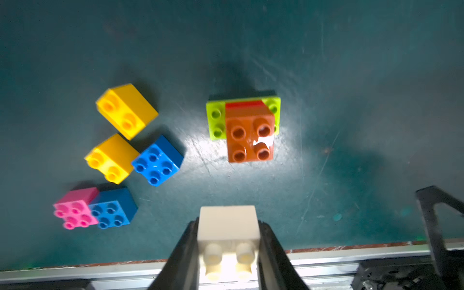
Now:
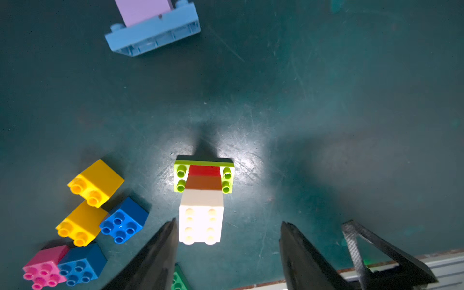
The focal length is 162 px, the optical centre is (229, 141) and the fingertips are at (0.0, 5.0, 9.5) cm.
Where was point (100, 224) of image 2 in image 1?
[132, 161]
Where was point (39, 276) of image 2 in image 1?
[70, 215]
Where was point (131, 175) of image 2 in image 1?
[166, 107]
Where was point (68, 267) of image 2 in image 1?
[99, 208]
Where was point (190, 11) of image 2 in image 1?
out of view
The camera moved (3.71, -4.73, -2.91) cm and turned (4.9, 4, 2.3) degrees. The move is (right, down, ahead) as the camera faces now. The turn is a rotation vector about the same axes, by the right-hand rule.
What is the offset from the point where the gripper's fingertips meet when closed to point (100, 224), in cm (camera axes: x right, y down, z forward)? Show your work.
In image 1: (132, 161)
Lens distortion: small, but non-square pixels can throw off triangulation
Depth ≈ 16.8 cm
Right of the camera ≈ -13.4 cm
Down from the camera ≈ 8.1 cm
From the fingertips = (right, down, depth) − fingertips = (-13.4, 8.1, 16.8) − (0.0, 5.0, 9.5) = (-13.4, 3.1, 7.3) cm
Would the fingertips close on that exact spot? no
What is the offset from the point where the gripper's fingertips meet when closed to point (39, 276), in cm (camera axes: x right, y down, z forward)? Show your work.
In image 1: (70, 215)
Lens distortion: small, but non-square pixels can throw off triangulation
Depth ≈ 18.1 cm
Right of the camera ≈ -21.3 cm
Down from the camera ≈ 14.2 cm
From the fingertips = (right, down, depth) − fingertips = (-21.3, 14.2, 18.1) − (0.0, 5.0, 9.5) = (-21.3, 9.2, 8.6) cm
Would the fingertips close on that exact spot? no
